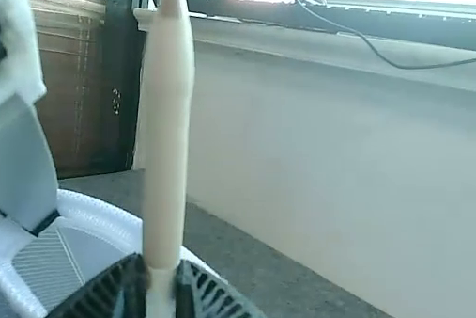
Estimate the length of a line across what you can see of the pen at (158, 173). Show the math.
Real size ≈ 1.1 cm
Opposite edges: (144, 172), (186, 175)
Apparent size = √((186 − 144)² + (175 − 172)²) = 42 px
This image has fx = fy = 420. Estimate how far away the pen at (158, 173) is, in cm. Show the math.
Depth = focal length × real size / apparent size = 420 × 1.1 / 42 = 11.0 cm
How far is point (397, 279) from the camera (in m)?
0.45
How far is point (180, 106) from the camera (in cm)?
10.2
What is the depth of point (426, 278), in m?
0.42
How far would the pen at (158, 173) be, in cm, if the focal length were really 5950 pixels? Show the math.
Depth = focal length × real size / apparent size = 5950 × 1.1 / 42 = 155.8 cm
